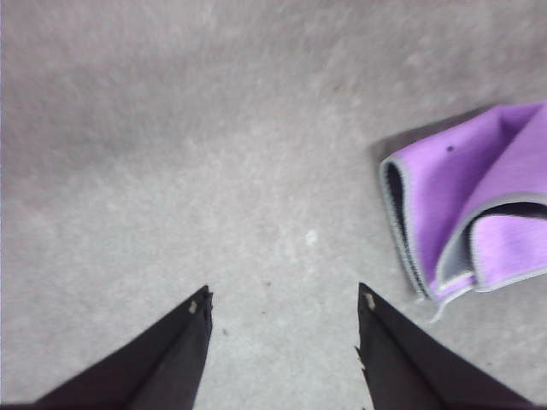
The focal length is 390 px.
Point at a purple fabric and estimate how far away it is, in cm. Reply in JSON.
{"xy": [485, 164], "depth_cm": 28.3}
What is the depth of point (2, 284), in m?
0.228
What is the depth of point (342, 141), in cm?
27.4
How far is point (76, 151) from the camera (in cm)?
23.2
